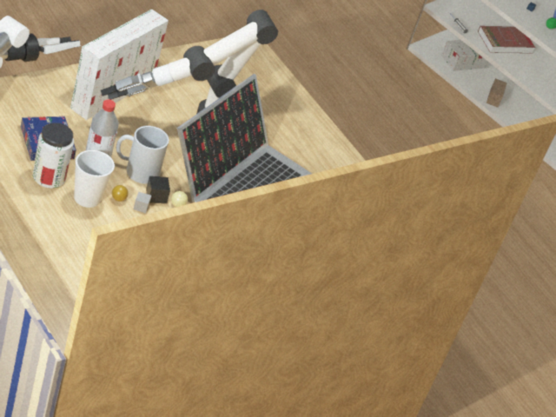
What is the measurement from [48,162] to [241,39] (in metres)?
0.573

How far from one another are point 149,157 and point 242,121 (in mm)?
285

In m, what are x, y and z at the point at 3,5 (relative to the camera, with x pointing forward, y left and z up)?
(4.951, 0.928, 0.686)

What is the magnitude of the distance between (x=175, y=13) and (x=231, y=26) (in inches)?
8.06

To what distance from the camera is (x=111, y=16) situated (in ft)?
16.595

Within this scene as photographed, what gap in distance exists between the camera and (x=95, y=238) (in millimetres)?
2621

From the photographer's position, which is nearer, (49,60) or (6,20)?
(6,20)

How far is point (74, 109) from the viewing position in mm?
3700

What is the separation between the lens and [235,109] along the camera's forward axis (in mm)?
3640

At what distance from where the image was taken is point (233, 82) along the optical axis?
3712 millimetres

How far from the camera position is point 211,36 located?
16.788 feet

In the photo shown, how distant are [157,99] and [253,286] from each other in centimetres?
95.6

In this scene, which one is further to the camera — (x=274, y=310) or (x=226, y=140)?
(x=226, y=140)

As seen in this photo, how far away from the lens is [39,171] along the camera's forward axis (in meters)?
3.450

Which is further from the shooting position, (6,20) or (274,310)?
(6,20)

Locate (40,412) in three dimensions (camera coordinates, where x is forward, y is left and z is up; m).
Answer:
(2.951, 0.479, -0.411)

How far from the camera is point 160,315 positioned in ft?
9.536
